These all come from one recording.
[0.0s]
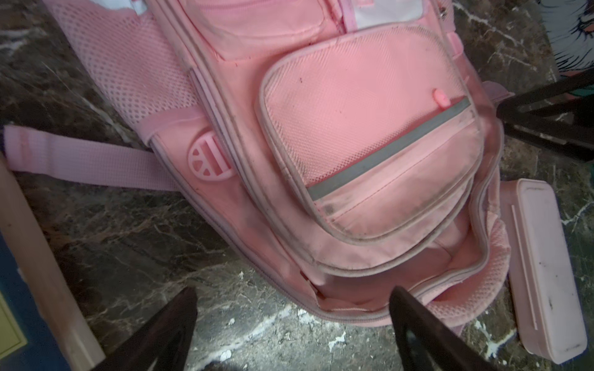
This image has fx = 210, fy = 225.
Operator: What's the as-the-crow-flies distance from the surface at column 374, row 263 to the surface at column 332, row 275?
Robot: 0.033 m
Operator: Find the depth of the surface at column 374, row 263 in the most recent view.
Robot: 0.158 m
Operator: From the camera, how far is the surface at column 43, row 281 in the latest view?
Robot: 0.118 m
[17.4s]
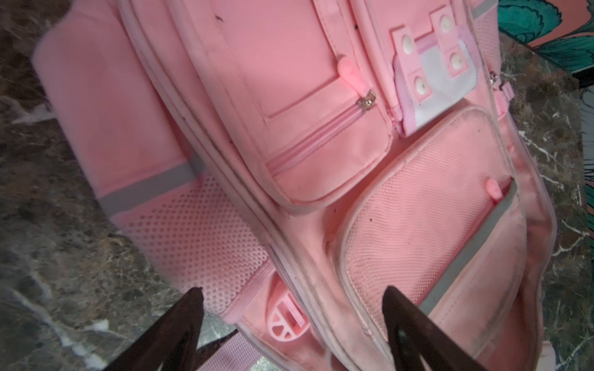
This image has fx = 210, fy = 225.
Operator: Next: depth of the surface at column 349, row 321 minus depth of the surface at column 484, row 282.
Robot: -0.057 m
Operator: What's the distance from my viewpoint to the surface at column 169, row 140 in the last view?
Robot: 0.107 m
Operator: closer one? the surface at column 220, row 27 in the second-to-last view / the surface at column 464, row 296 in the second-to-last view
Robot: The surface at column 220, row 27 in the second-to-last view
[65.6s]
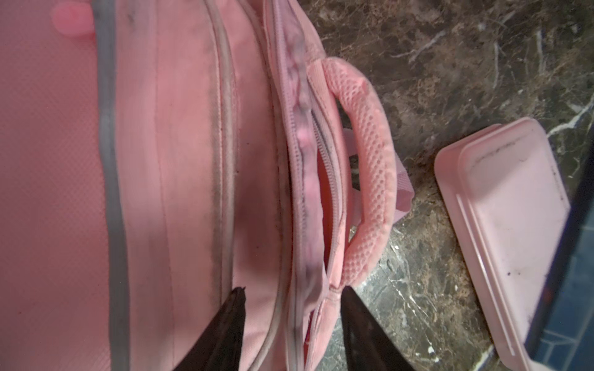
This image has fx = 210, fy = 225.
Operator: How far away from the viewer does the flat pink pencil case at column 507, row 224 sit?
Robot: 0.163 m
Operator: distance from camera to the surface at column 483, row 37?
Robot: 0.199 m
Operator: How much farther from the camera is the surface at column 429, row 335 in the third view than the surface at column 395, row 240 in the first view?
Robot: 0.024 m
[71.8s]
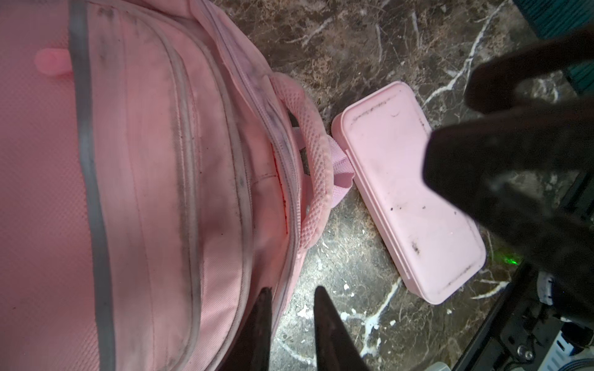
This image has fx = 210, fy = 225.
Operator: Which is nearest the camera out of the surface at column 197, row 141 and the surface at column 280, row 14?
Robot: The surface at column 197, row 141
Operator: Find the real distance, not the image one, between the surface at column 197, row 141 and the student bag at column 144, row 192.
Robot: 0.042 m
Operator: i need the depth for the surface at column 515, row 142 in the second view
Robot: 0.253 m
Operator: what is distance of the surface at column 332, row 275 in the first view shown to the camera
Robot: 0.156 m
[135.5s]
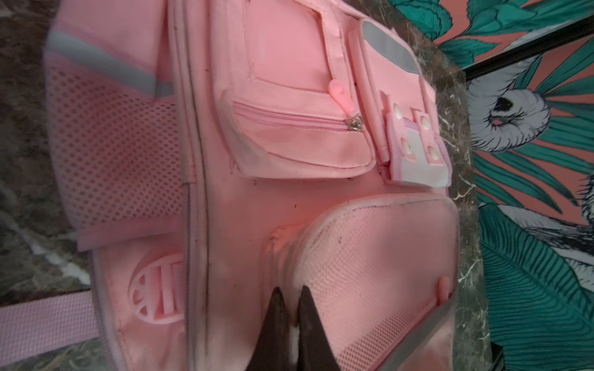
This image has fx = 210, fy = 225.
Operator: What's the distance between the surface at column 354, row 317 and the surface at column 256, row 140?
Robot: 0.110 m
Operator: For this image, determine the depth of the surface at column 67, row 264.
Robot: 0.123 m
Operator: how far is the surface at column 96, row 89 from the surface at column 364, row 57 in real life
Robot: 0.215 m
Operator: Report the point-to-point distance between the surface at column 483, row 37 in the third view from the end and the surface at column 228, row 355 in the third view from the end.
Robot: 0.304 m
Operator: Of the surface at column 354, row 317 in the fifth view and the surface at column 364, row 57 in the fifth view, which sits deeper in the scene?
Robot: The surface at column 364, row 57 in the fifth view
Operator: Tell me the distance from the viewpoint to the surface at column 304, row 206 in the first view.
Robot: 0.140 m
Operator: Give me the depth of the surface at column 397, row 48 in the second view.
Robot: 0.167 m
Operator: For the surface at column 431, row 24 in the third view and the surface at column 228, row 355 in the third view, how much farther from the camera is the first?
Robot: 0.120 m
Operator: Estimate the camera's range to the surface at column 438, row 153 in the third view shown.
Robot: 0.189 m
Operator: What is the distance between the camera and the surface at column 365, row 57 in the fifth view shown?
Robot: 0.209 m
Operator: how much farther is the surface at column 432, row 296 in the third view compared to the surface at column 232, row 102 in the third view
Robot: 0.095 m
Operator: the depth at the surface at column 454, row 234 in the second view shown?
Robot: 0.177 m
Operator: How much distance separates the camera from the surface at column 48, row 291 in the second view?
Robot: 0.121 m
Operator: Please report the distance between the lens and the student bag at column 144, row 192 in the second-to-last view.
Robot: 0.123 m
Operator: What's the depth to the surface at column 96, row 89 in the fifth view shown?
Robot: 0.112 m
